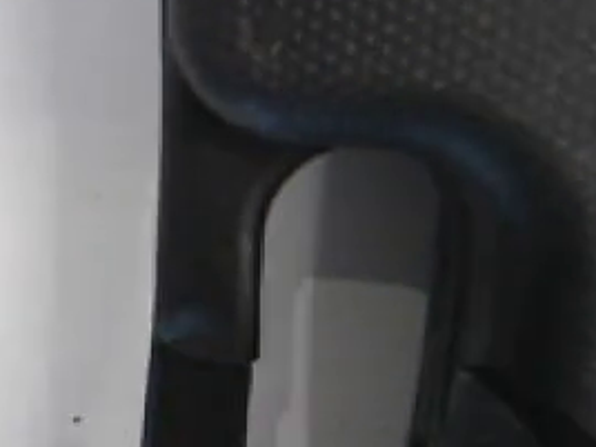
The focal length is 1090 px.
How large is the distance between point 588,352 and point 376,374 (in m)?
0.067

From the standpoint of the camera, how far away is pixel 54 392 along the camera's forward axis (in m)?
0.194

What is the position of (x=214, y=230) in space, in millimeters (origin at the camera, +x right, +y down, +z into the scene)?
(-11, 1, 145)

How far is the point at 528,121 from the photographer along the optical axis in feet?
0.409

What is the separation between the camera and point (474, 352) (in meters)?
0.138

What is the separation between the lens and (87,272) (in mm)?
189

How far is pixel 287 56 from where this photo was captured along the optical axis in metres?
0.122

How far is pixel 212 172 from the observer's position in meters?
0.142

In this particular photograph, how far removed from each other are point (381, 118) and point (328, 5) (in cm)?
1.4

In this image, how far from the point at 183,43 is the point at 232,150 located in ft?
0.068

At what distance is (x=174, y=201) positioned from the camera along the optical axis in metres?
0.144

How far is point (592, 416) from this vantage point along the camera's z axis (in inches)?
5.20

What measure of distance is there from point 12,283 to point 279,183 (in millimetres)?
67

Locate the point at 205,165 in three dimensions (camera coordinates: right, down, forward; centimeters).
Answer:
(-1.2, -0.7, 14.1)

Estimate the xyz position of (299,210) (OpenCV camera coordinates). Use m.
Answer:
(0.000, -0.002, 0.187)

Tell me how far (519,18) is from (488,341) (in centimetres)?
3.9

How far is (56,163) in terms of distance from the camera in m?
0.184
